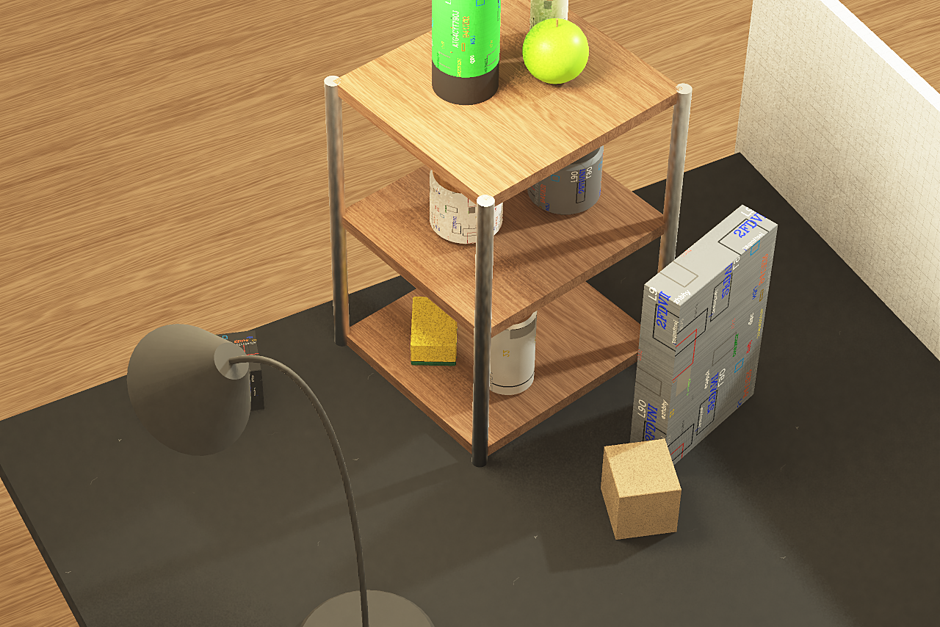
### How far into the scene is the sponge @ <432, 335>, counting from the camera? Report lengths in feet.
9.3

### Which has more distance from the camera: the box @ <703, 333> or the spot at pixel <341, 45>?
spot at pixel <341, 45>

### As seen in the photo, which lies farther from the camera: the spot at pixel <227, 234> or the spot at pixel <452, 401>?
spot at pixel <227, 234>

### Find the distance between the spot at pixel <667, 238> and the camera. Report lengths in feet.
9.1

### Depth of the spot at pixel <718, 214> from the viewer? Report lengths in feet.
10.1

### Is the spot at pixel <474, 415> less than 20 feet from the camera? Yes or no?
Yes

